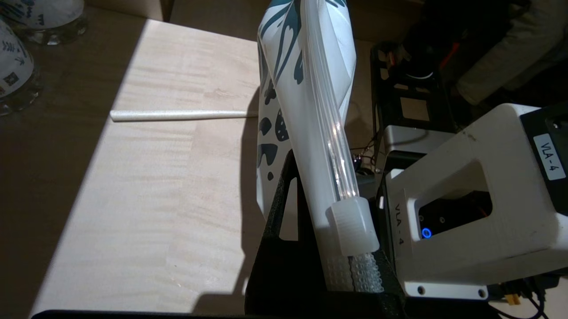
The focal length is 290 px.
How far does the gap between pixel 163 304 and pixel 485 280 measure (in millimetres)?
381

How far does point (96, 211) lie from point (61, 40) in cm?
18.1

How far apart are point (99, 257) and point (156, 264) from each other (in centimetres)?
4.2

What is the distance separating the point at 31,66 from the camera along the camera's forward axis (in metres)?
0.238

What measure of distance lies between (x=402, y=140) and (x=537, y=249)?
0.296 m

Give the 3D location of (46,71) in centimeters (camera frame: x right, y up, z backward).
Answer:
(-22.2, 9.2, -27.1)

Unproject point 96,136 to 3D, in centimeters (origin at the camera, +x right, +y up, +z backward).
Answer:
(-16.5, 2.8, -25.5)

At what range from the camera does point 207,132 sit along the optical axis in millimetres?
281

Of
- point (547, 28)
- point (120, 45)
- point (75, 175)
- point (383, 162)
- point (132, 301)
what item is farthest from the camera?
point (547, 28)

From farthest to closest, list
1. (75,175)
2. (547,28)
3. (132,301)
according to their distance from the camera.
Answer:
1. (547,28)
2. (75,175)
3. (132,301)

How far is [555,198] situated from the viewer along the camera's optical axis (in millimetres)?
219

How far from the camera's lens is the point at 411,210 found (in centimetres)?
41.6

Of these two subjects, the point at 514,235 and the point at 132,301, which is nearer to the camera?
the point at 132,301

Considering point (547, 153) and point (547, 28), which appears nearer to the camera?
point (547, 153)

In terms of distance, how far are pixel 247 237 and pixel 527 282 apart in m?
0.447

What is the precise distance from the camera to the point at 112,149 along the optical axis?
25.4 cm

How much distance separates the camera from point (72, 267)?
0.211m

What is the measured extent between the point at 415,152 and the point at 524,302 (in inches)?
10.44

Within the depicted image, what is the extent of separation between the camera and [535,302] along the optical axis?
0.413 m

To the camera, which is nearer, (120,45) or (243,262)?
(243,262)

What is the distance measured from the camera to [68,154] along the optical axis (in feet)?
0.801

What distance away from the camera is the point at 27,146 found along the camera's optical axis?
0.240m

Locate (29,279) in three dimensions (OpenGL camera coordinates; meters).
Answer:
(-0.177, -0.078, -0.203)
